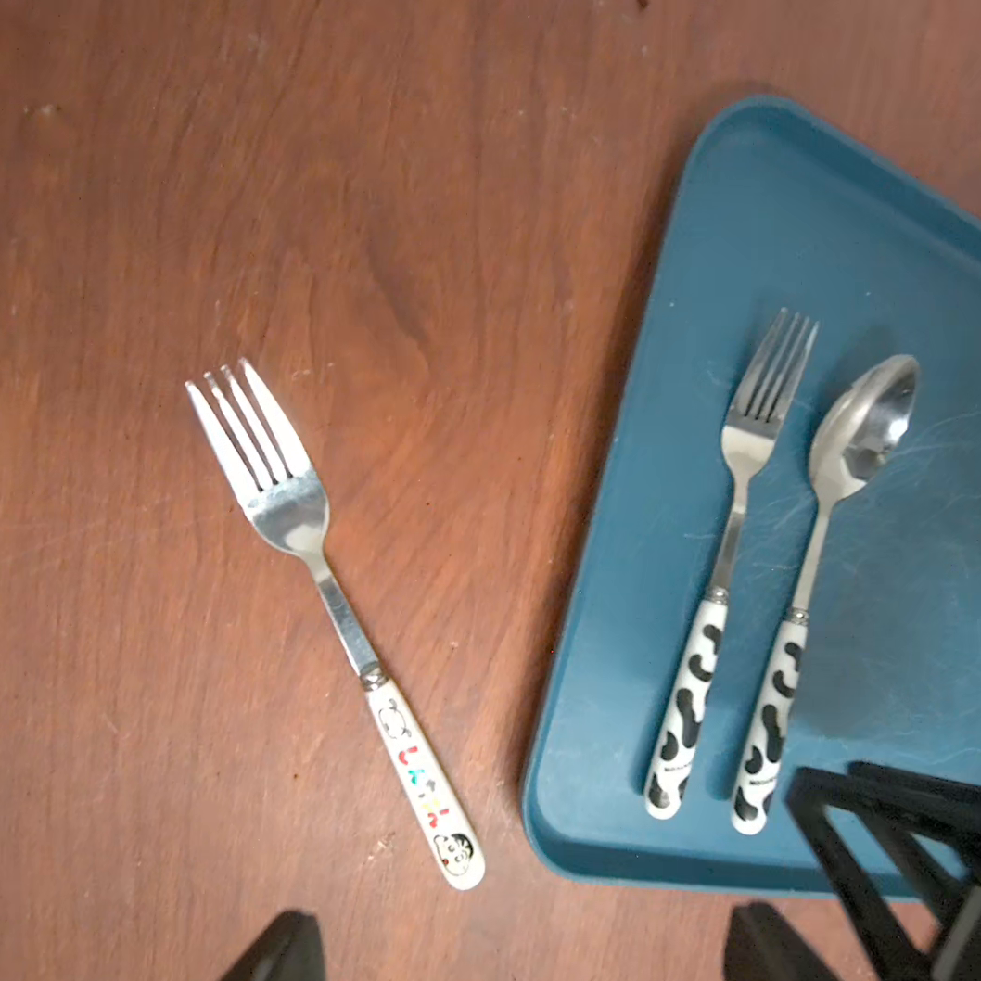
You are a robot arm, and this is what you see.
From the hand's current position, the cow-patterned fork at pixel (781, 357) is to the right.
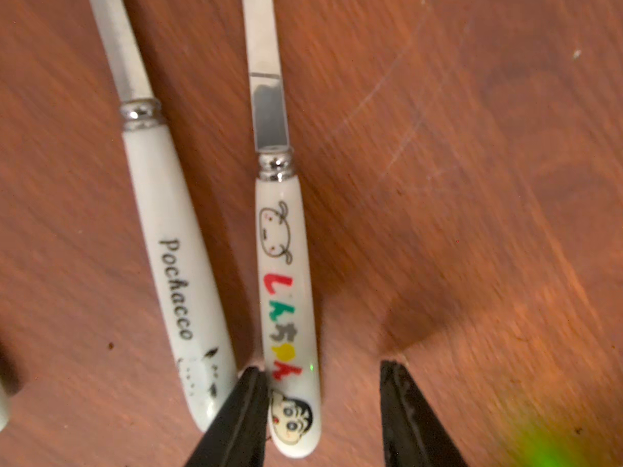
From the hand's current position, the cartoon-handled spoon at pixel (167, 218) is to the left.
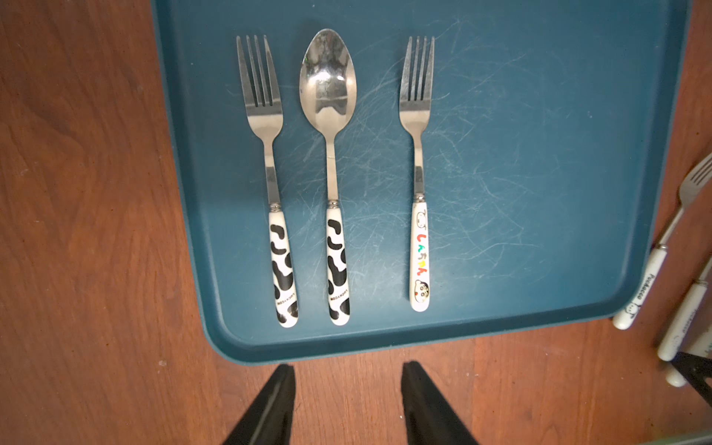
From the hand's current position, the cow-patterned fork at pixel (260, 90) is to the left.
